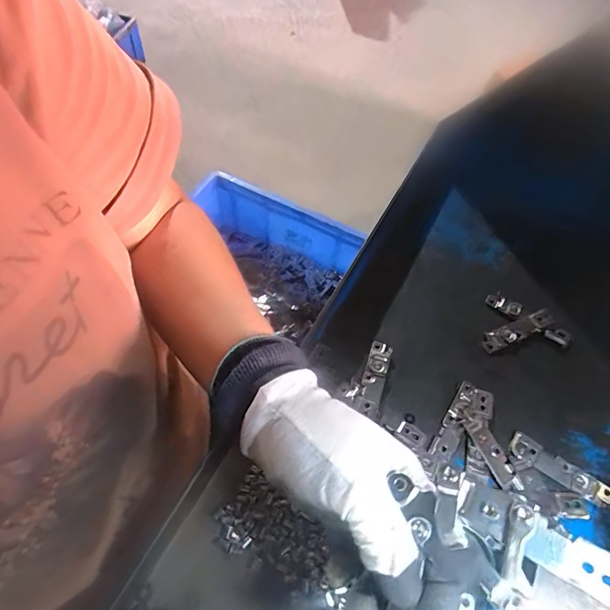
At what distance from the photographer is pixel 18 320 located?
0.188 metres

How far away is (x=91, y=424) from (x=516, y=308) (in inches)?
15.80

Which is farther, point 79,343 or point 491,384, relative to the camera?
point 491,384

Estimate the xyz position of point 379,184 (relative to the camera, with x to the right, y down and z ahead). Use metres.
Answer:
(0.382, -0.616, 2.142)

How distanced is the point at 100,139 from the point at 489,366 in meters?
0.371

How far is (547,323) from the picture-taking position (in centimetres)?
42.8

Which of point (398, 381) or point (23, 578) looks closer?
point (23, 578)

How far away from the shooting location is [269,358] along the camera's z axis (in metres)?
0.244

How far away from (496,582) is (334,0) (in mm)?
2273

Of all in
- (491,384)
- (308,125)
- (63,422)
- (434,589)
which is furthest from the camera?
(308,125)

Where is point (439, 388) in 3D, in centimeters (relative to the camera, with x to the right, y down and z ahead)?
(12.4, 7.7, 38.7)

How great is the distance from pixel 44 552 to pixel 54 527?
1.4 centimetres

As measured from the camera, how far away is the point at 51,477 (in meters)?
0.219

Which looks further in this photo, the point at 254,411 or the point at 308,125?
the point at 308,125

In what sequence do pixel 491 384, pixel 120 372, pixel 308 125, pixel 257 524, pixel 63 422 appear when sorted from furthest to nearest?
pixel 308 125 > pixel 491 384 > pixel 257 524 > pixel 120 372 > pixel 63 422

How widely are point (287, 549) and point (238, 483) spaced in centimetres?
5.2

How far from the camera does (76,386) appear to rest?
216mm

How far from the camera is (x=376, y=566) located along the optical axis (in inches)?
7.16

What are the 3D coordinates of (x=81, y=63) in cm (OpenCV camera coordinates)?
(-11.7, -12.6, 21.9)

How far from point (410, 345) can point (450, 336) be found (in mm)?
43

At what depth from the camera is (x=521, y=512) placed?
0.636ft

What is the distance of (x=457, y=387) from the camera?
0.388m

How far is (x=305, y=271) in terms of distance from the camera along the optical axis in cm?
95.9
